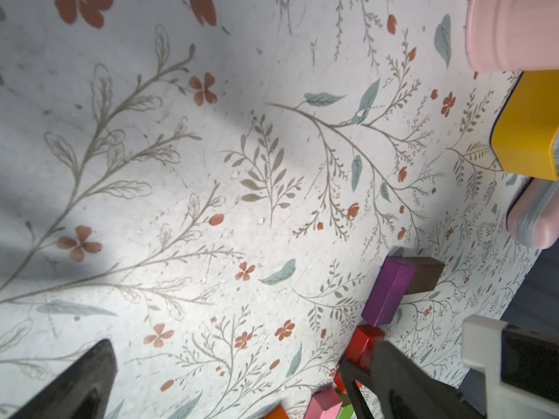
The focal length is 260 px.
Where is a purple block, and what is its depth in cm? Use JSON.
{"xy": [396, 271], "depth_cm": 21.7}
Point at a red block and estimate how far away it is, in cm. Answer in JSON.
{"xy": [368, 334], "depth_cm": 23.3}
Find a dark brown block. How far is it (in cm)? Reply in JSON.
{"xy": [430, 268], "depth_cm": 24.4}
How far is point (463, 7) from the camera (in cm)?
16.8
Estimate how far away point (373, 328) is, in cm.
24.2
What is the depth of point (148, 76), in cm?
9.5
